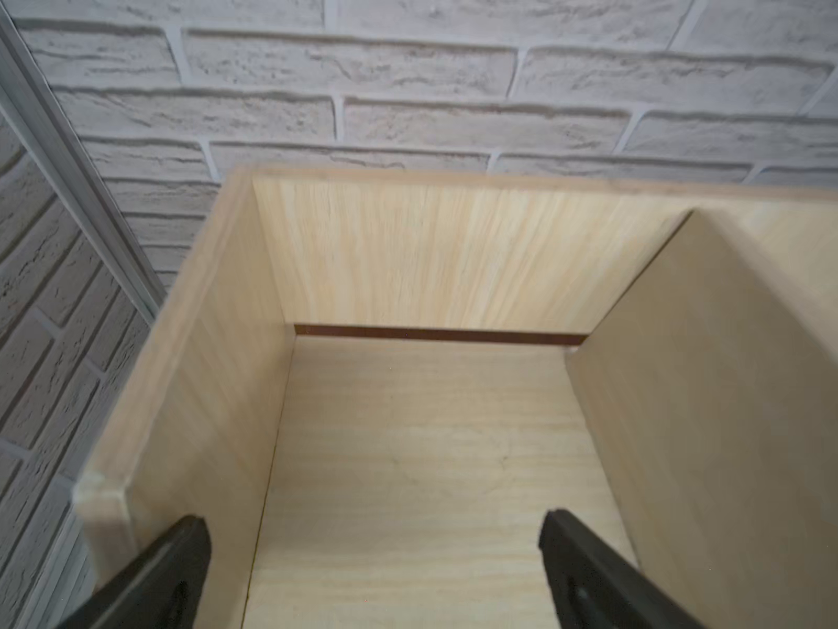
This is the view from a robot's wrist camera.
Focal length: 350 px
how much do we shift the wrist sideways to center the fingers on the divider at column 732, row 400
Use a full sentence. The arm's lateral step to align the jaws with the divider at column 732, row 400 is 13.5 centimeters right.
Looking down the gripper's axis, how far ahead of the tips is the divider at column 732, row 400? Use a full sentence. To be level with the divider at column 732, row 400, the gripper must still advance 4.4 centimeters.
